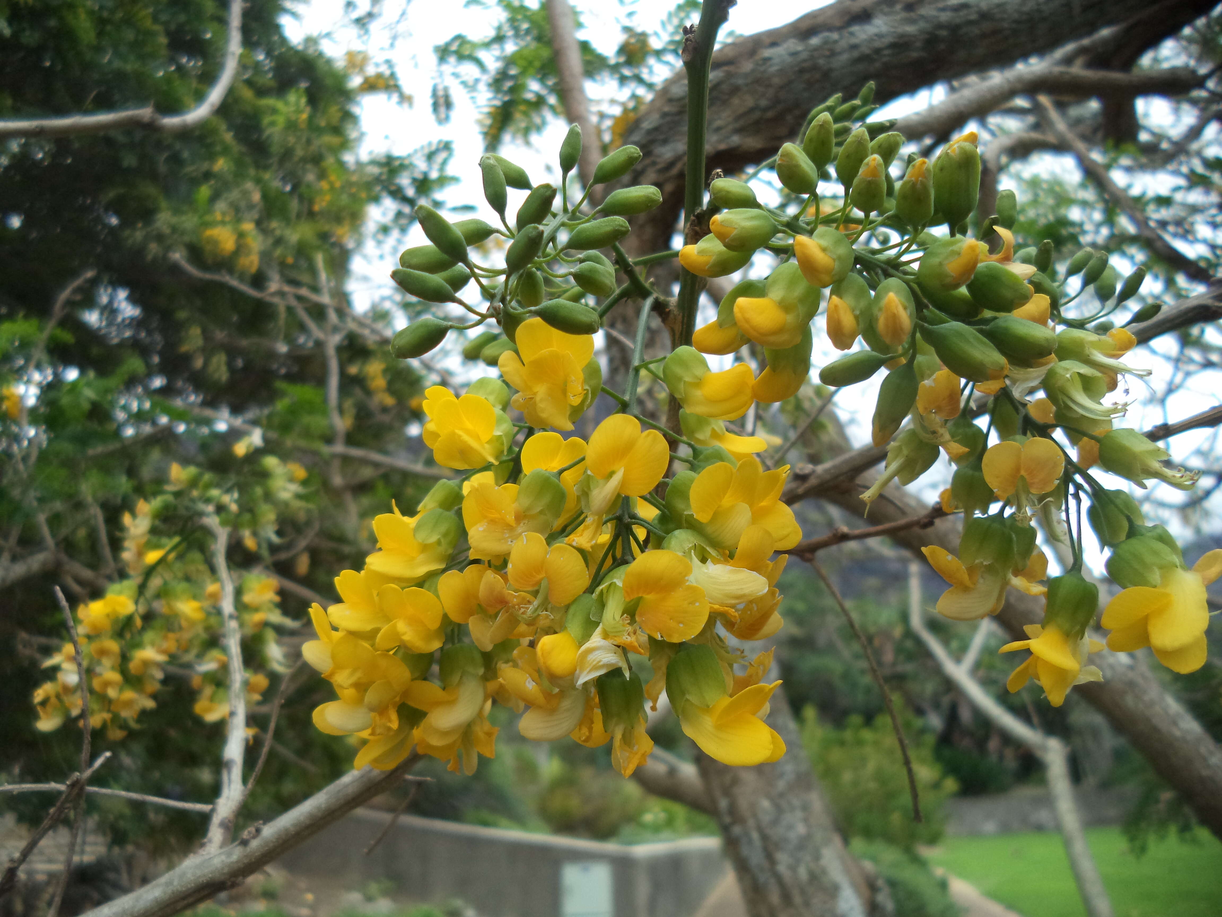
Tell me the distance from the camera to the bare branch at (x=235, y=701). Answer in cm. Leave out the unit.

45.7

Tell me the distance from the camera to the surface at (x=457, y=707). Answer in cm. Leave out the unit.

23.9

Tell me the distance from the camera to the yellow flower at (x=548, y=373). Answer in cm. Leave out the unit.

22.8

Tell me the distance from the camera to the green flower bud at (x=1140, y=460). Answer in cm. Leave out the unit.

22.5

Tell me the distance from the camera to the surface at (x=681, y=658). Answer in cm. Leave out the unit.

21.9

